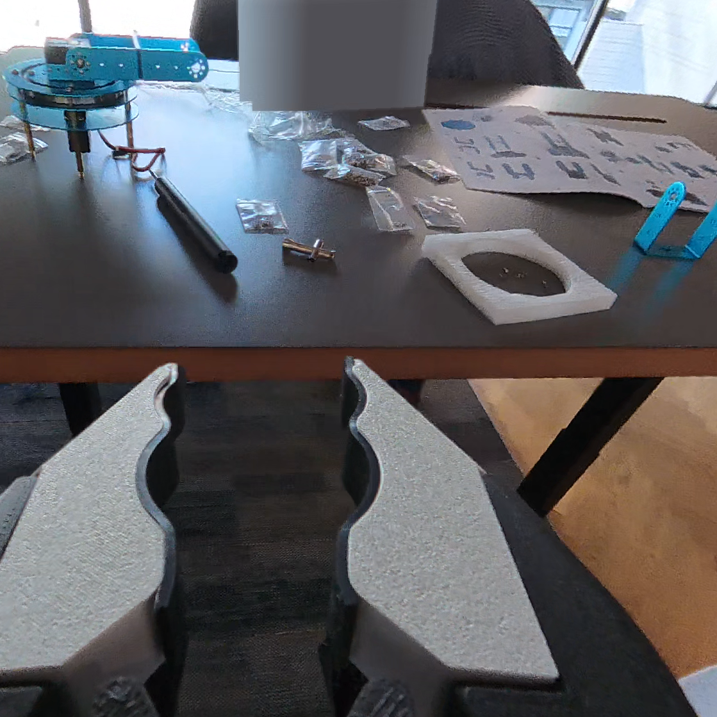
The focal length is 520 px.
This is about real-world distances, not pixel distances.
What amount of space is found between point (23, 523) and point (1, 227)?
1.412 feet

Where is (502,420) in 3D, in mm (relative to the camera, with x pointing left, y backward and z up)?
(-499, -2021, -252)

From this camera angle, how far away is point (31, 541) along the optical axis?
0.227 feet

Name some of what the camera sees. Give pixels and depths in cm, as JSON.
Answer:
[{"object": "blue servo turntable assembly", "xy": [77, 84], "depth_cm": 46.6}, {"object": "small metal wrench", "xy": [308, 250], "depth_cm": 45.1}]

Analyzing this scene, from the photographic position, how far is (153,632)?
0.064 metres

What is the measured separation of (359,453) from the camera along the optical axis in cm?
10.1

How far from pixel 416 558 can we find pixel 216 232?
0.427 meters

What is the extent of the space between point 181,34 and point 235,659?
3617 millimetres

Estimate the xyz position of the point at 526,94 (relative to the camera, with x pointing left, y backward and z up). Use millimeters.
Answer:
(-270, -1019, 443)

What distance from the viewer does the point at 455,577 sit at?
0.074 metres

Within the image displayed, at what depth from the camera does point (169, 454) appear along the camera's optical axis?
0.320ft

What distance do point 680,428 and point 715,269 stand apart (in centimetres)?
186.7

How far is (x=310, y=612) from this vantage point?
1277 millimetres

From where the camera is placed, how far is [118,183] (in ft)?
1.630

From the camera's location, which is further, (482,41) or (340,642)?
(482,41)

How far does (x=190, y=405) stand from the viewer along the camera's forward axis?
1.729m
